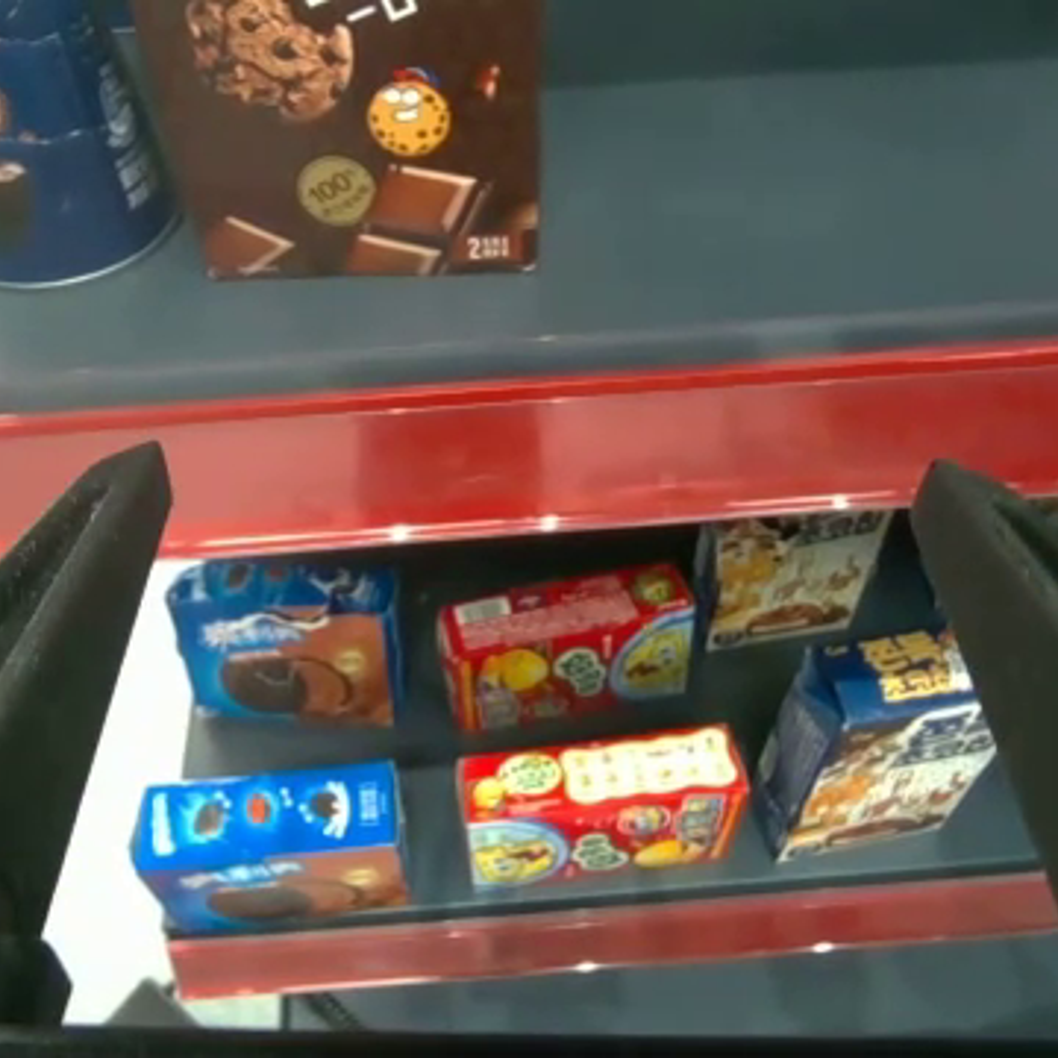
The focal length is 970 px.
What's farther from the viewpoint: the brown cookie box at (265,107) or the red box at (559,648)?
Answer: red box
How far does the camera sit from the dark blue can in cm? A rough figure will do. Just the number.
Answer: 23
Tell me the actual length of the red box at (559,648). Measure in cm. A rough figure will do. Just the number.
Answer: 15
